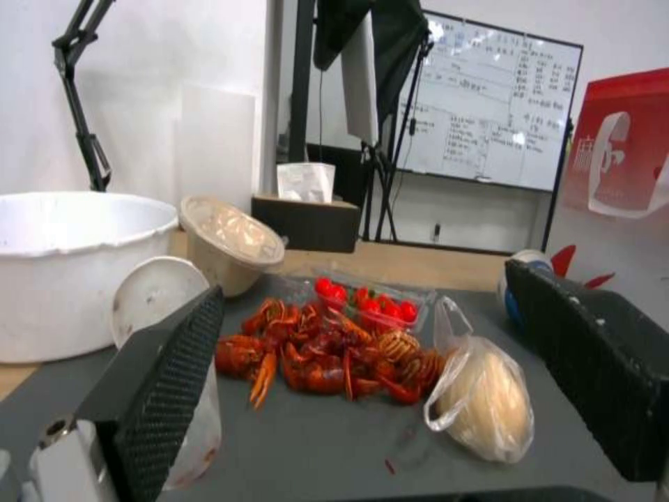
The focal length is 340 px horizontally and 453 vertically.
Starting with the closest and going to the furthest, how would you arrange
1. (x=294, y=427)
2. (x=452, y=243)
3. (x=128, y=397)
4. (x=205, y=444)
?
(x=128, y=397) → (x=205, y=444) → (x=294, y=427) → (x=452, y=243)

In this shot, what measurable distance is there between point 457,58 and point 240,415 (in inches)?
106.32

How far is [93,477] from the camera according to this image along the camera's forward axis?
62mm

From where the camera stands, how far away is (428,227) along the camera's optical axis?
3.017 metres

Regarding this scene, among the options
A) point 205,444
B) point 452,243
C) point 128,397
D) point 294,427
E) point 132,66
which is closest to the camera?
point 128,397

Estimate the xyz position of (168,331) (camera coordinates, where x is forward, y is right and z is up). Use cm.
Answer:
(8.8, -4.3, -1.5)

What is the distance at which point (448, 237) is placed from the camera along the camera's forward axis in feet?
10.070

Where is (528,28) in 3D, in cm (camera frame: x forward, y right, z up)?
(263.1, 152.7, 132.0)

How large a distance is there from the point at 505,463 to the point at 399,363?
0.409 ft

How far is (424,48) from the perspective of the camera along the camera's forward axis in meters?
1.485

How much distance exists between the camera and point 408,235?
300.5 centimetres

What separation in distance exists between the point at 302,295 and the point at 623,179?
1.513 feet

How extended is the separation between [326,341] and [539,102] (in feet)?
9.763

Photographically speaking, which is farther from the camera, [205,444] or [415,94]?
[415,94]

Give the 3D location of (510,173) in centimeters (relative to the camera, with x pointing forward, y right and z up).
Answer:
(276.4, 144.9, 49.0)

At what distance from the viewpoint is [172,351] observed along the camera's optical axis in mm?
86

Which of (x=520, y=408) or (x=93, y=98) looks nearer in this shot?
(x=520, y=408)

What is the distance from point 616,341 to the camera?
8.0 cm

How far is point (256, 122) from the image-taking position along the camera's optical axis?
2.477ft

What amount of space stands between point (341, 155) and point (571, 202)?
216.5 centimetres

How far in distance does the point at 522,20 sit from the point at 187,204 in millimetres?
3026

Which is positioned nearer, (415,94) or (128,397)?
(128,397)

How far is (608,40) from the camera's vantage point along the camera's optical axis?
2733mm
